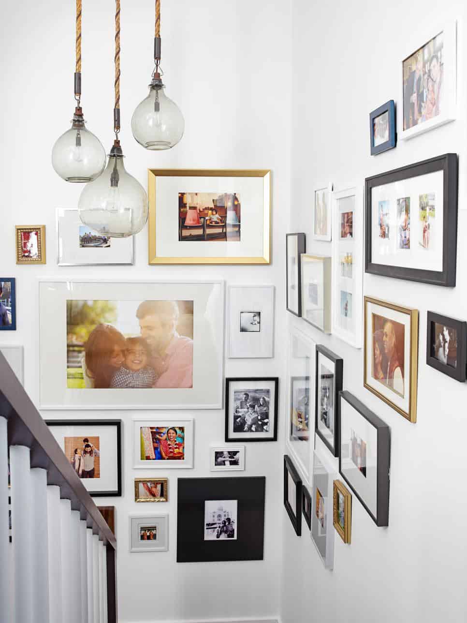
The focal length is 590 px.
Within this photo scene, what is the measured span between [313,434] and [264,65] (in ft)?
5.06

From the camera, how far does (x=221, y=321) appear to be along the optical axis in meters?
2.56

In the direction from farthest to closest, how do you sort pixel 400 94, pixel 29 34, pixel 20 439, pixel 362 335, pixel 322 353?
pixel 29 34
pixel 322 353
pixel 362 335
pixel 400 94
pixel 20 439

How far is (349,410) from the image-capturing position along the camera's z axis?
1.57m

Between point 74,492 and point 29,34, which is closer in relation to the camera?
point 74,492

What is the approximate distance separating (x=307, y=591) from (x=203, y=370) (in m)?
0.96

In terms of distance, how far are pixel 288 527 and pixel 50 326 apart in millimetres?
1349

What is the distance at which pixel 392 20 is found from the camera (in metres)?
1.26

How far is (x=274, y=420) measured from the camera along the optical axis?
263cm

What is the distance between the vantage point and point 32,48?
2.43m

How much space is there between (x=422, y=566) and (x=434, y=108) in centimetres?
86

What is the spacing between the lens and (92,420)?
2582 millimetres

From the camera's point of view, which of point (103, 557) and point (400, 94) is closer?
point (400, 94)

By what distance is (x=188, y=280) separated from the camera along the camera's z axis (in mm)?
2531

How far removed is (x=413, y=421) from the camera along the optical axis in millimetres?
1163

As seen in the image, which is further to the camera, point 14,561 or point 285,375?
point 285,375

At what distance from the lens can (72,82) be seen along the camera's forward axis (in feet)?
8.02

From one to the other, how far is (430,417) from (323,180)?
40.6 inches

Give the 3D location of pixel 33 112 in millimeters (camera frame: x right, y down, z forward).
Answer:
(-833, -827, 2445)

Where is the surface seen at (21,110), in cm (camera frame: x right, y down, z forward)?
(-88, -84, 244)

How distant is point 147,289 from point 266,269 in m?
0.53

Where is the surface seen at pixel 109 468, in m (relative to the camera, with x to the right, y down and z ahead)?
(-0.55, 0.69, 2.60)

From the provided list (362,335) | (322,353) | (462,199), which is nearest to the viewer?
(462,199)
